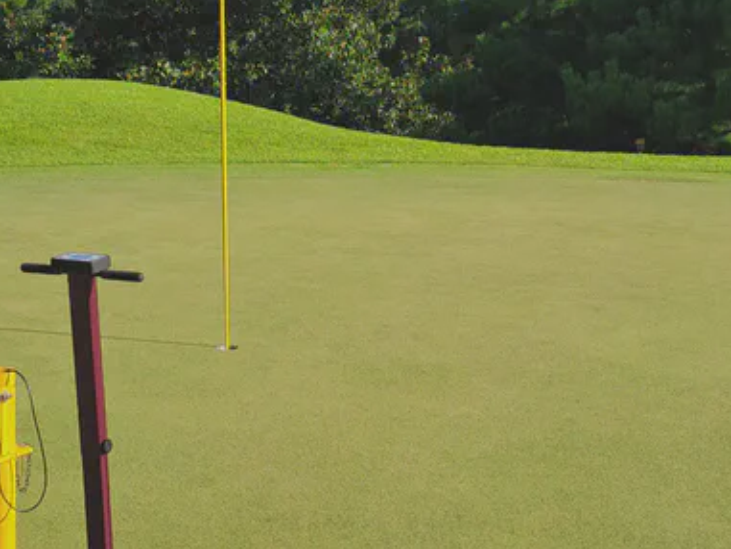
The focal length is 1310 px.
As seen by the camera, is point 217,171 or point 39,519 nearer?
point 39,519

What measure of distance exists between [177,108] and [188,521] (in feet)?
62.3

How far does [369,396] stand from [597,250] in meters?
5.67

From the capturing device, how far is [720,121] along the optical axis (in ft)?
109

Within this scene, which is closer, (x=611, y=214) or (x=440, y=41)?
(x=611, y=214)

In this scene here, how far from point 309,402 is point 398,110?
29843 mm

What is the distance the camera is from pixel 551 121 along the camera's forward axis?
1459 inches

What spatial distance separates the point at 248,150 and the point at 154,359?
46.6 feet

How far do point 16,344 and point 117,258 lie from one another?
3.38 metres

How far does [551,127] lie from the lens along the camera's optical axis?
37.0 metres

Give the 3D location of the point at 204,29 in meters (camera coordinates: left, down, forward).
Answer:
(4.37, -6.61, 35.77)

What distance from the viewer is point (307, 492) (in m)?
5.26

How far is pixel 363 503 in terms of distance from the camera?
5.15m

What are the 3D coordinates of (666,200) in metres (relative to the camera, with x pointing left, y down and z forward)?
(-3.78, -0.92, 16.48)

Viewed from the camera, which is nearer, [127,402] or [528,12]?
[127,402]

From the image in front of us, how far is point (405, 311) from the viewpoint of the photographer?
8938 mm

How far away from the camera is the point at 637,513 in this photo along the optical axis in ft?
16.6

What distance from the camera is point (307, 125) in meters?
23.8

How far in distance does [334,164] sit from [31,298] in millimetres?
11534

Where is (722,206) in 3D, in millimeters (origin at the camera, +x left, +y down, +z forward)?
(-4321, -820, 15905)

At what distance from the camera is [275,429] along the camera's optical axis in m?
6.14

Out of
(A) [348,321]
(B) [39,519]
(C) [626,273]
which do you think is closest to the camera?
(B) [39,519]

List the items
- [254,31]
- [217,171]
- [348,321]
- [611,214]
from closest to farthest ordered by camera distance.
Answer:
[348,321], [611,214], [217,171], [254,31]
